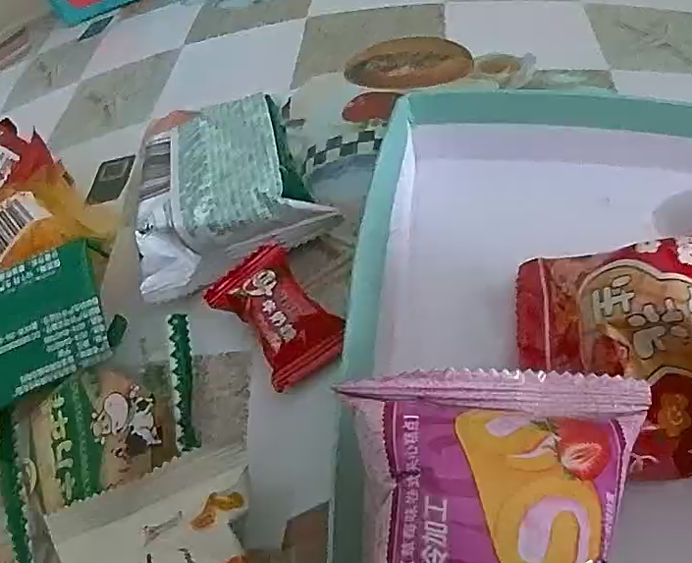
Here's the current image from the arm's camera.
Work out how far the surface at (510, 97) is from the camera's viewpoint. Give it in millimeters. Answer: roughly 186 millimeters
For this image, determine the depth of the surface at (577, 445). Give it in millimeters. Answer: roughly 96 millimeters
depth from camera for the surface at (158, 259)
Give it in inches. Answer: roughly 7.6 inches
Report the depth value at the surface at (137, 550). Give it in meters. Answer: roughly 0.136 meters
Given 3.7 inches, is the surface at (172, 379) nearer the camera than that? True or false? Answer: false
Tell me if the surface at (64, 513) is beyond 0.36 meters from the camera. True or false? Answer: false
